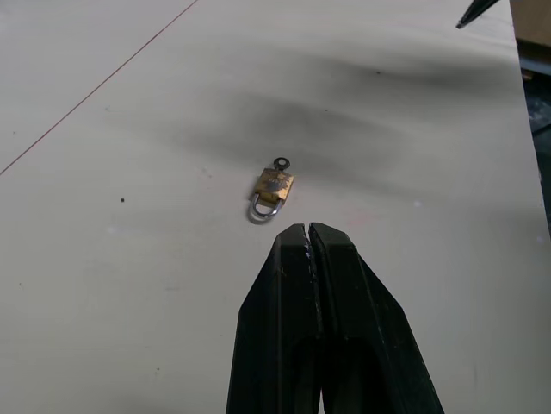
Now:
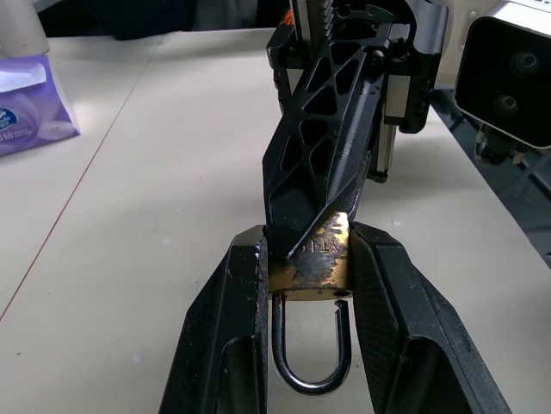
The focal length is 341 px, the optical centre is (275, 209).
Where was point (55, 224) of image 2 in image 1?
[148, 42]
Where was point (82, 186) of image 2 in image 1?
[175, 23]
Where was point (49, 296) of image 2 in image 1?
[131, 85]
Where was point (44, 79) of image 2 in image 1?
out of view
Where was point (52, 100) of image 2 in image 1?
out of view
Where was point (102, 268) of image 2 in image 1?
[173, 80]
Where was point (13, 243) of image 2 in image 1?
[114, 45]
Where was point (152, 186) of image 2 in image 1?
[230, 39]
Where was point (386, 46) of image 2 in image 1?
out of view
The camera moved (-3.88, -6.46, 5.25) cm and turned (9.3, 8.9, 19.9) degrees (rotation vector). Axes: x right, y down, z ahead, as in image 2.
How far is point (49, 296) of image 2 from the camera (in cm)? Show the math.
In image 1: (131, 85)
Lens distortion: small
Without the rotation = (131, 85) rotated by (-9.3, -8.9, -19.9) degrees = (44, 203)
Shift in y = 203 - 296 = -93 px
Pixels from centre = 203 - 209 = -6 px
Depth = (focal length * move down - pixels from centre * move ahead) / shift = (341 * (-6.46) - (-6) * 5.25) / (-93) = (-2202.86 - (-31.5)) / (-93) = -2171.36 / (-93) = 23.3 cm
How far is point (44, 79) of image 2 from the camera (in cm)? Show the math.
In image 1: out of view, so can't triangulate
Estimated depth: about 32.7 cm
